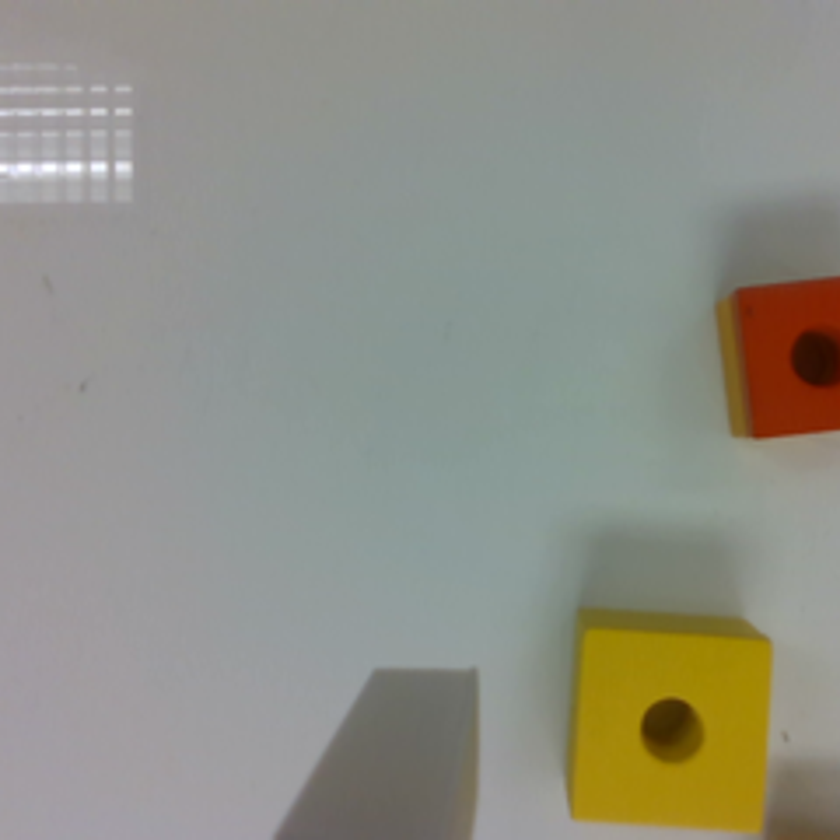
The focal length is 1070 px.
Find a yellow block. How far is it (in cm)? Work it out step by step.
Location: (670, 719)
Opposite edges: (576, 714), (765, 726)
Apparent span = sqrt((765 - 576)^2 + (726 - 714)^2) = 189 px
Real span: about 4.9 cm
Depth = focal length * real span / apparent span = 1070 * 4.9 / 189 = 27.7 cm
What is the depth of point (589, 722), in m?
0.280
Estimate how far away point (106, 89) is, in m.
0.305
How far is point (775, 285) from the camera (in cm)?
28.1
